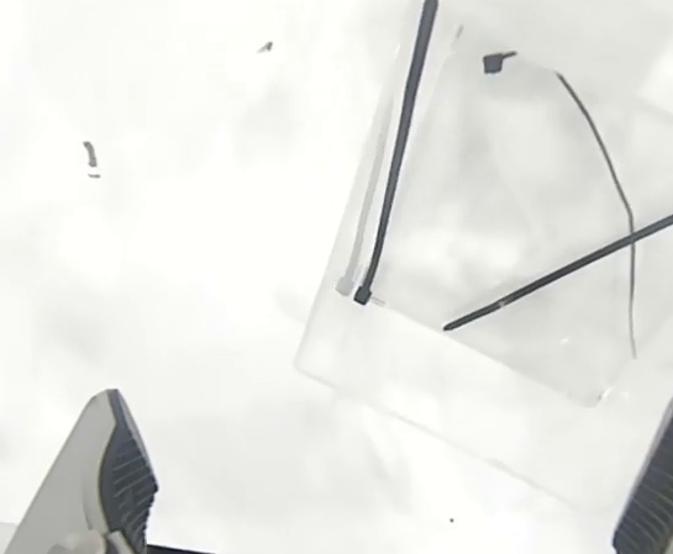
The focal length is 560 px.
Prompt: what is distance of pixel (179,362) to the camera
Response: The camera is 23.0 cm from pixel (179,362).

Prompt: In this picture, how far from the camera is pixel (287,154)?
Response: It's about 17.1 cm away.

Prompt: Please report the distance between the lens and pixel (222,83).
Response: Looks like 16.9 cm.

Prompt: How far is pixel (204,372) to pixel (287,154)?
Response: Close to 10.1 cm.

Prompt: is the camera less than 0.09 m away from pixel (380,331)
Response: no

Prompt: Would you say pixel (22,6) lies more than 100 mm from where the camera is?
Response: yes

